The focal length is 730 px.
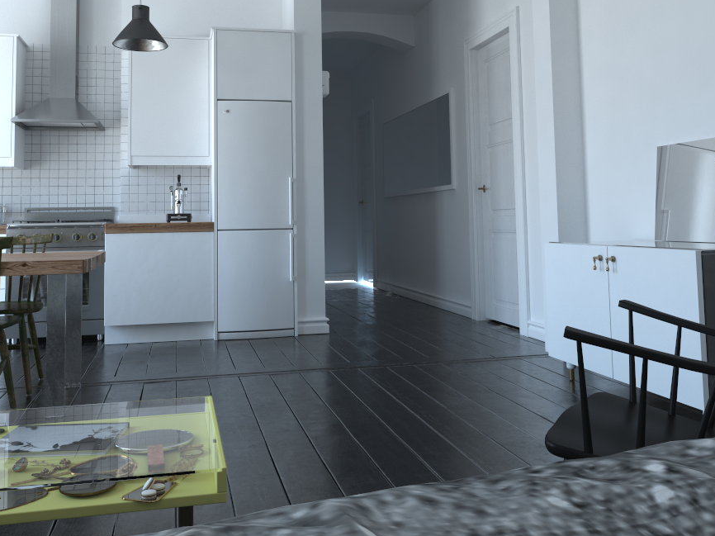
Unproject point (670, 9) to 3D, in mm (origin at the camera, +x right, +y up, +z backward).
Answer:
(1650, 1351, -3699)

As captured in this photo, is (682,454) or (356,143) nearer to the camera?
(682,454)

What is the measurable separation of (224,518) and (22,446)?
185 inches

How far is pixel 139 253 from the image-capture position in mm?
5352

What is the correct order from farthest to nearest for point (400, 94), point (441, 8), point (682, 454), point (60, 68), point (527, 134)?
point (400, 94)
point (441, 8)
point (60, 68)
point (527, 134)
point (682, 454)

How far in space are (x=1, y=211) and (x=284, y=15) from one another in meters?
2.86

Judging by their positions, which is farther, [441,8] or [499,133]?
[441,8]

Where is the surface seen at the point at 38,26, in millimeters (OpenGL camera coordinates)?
(-2678, 2012, -5829)

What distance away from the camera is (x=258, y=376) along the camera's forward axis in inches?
167

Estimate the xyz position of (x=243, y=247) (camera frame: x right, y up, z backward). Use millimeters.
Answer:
(-856, 157, -5506)

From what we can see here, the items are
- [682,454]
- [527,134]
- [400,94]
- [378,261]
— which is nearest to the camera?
[682,454]

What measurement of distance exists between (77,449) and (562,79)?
202 inches

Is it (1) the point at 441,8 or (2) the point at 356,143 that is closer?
(1) the point at 441,8

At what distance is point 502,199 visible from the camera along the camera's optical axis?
592 cm

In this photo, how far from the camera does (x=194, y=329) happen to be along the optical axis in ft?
18.2

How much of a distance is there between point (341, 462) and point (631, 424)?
1221mm

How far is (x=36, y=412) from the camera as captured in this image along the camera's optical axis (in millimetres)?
4266

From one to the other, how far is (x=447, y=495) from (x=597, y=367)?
3613 millimetres

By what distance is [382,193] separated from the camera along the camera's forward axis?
9.03 meters

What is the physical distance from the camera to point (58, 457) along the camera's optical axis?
670 cm

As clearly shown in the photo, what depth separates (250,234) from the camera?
551 centimetres

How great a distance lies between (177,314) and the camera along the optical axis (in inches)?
214

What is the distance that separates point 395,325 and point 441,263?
1302mm
